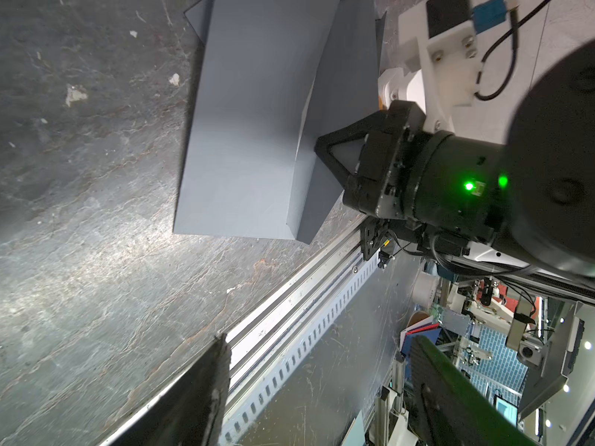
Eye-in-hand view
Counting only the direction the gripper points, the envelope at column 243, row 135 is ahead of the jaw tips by 0.15 meters.
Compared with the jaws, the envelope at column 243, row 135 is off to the left.
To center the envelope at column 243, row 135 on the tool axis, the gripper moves 0.06 meters to the left and 0.05 meters up.
